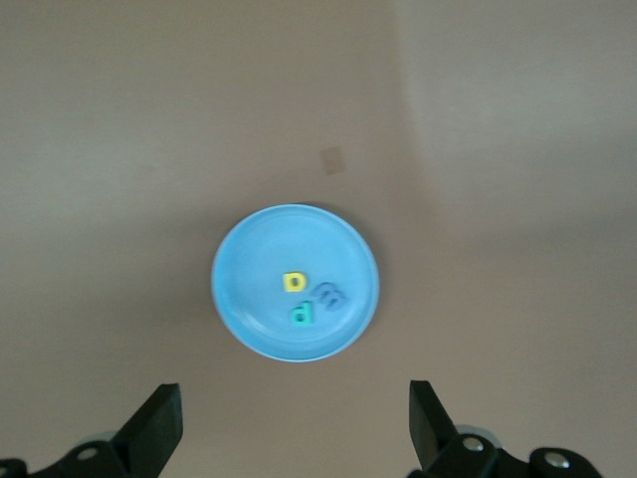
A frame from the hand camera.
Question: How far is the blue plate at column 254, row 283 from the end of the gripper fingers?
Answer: about 0.326 meters

